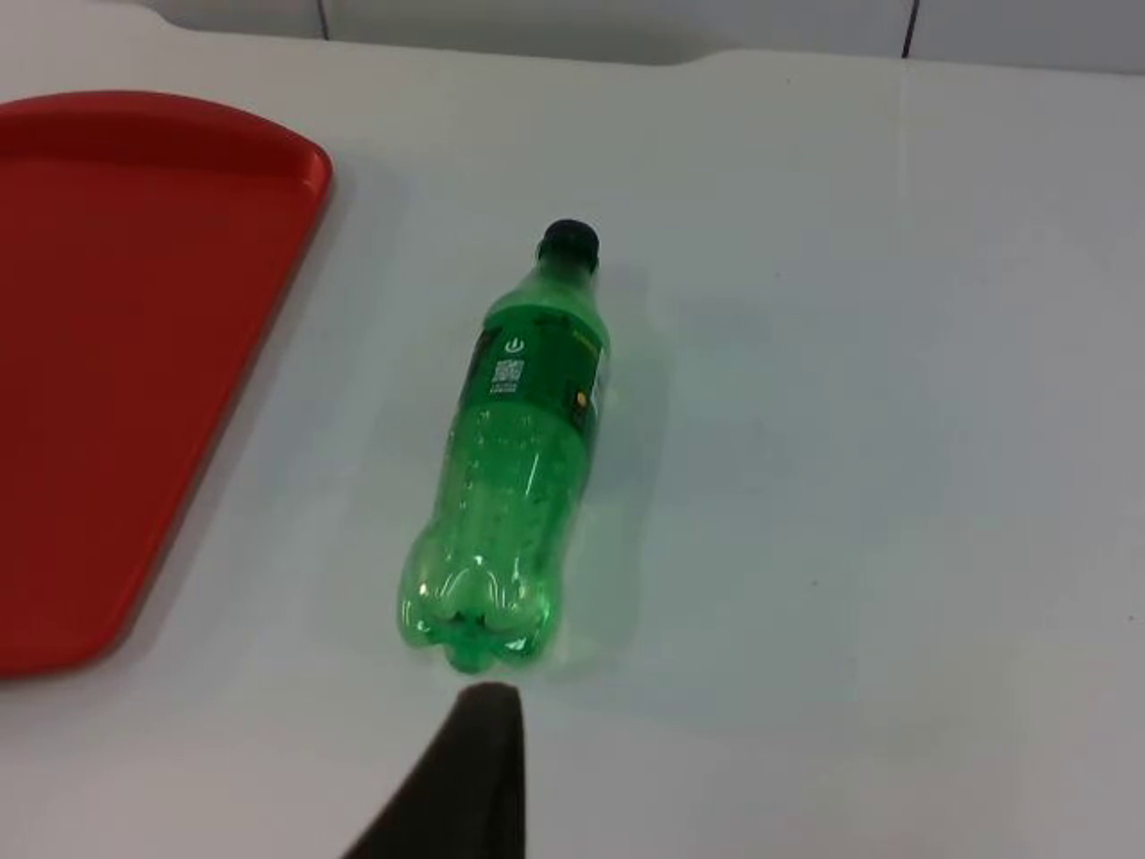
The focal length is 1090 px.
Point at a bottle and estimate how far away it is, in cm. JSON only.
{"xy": [478, 595], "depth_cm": 40.9}
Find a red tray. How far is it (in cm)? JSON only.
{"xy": [161, 213], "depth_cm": 63.0}
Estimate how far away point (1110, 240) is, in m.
0.603
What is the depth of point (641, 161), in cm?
66.0
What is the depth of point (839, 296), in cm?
57.9
